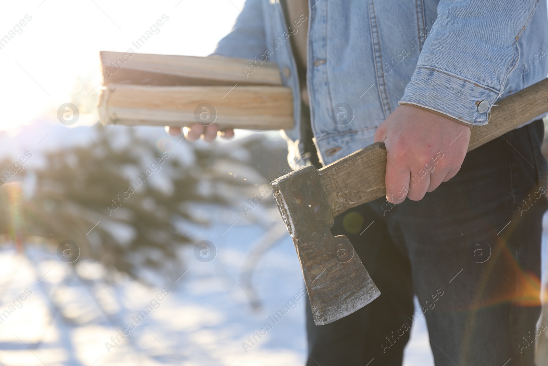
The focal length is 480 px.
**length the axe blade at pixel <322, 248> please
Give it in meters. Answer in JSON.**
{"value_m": 0.190}

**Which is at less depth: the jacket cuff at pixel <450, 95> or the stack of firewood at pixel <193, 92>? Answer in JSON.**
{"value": "jacket cuff"}

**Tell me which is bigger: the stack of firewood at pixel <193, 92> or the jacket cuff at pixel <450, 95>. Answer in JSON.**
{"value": "stack of firewood"}

